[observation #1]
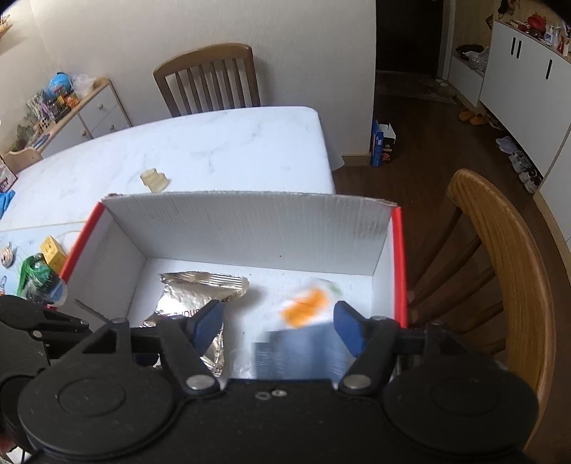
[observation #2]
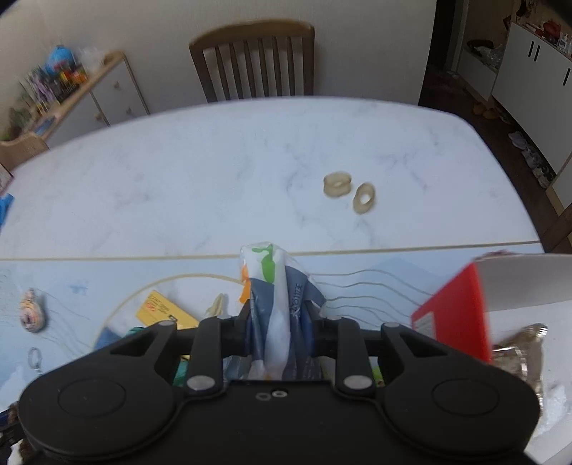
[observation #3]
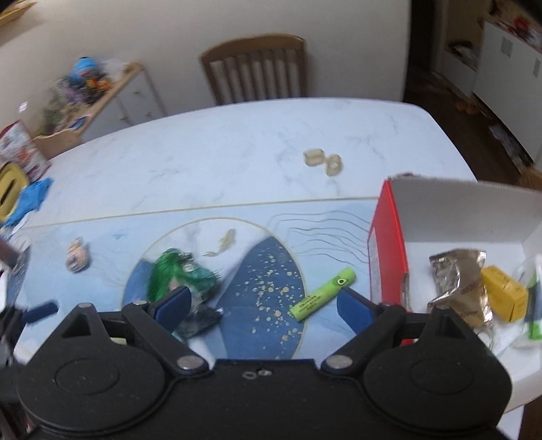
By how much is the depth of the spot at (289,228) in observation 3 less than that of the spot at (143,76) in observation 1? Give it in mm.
659 millimeters.
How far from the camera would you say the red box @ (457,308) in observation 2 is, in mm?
134 millimeters.
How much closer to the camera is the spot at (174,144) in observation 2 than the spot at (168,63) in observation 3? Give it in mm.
586 millimeters.
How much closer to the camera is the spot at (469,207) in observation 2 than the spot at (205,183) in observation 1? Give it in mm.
106 millimeters.
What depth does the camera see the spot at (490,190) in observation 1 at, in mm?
273 millimeters.
